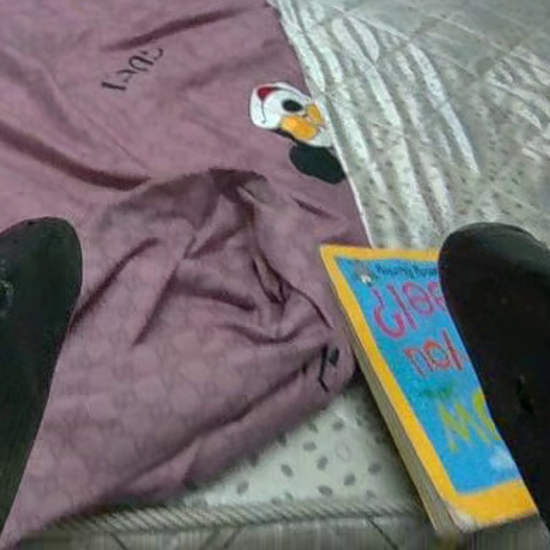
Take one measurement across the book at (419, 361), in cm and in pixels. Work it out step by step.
True size: about 18.4 cm
Edges: (376, 250), (483, 526)
Size in pixels = sqrt((483 - 376)^2 + (526 - 250)^2) = 296 px
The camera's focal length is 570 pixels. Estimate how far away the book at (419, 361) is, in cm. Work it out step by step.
Depth = focal length * true size / size in pixels = 570 * 18.4 / 296 = 35.4 cm
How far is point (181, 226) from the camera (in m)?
0.37
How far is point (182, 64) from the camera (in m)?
0.55
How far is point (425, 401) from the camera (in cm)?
33.1
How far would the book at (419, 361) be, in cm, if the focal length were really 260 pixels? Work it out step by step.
Depth = focal length * true size / size in pixels = 260 * 18.4 / 296 = 16.2 cm
